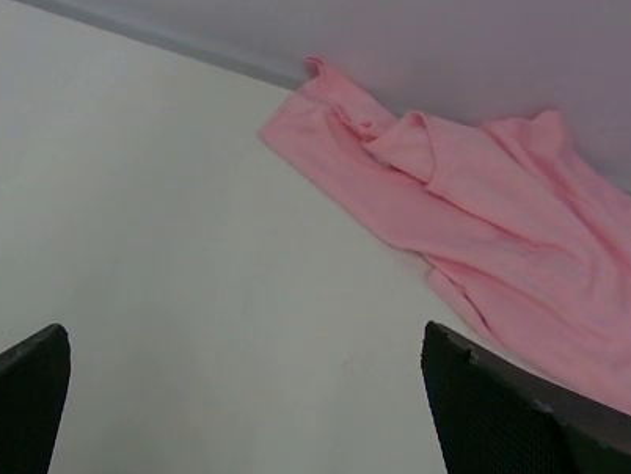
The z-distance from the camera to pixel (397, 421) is 49.1 cm.
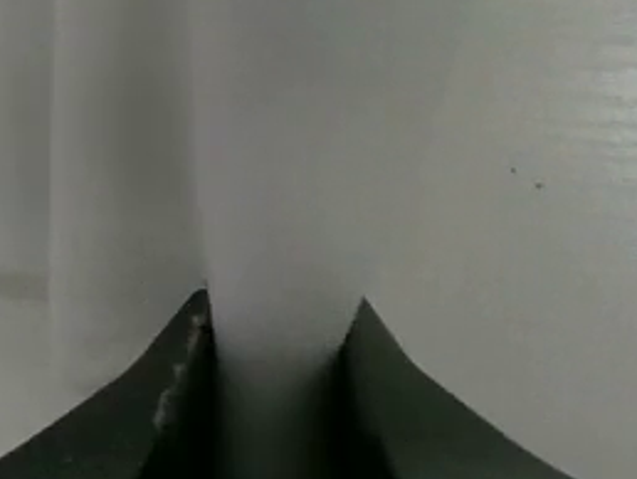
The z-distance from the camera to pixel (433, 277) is 17.4 cm.
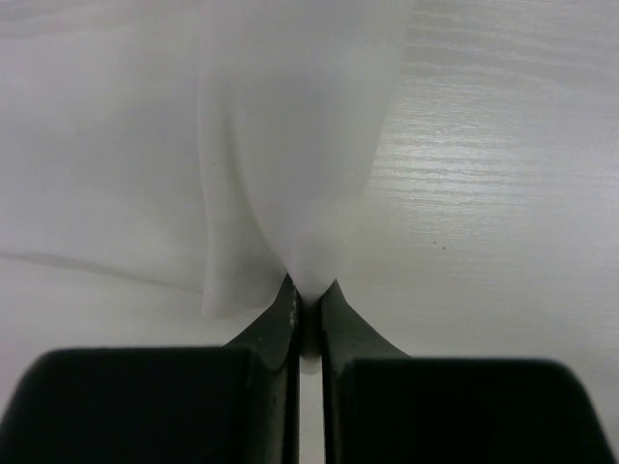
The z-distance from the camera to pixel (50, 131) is 15.1 cm.
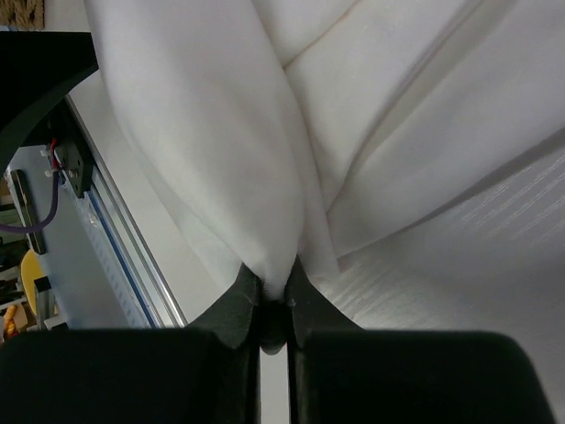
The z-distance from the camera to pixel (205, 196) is 12.7 cm.
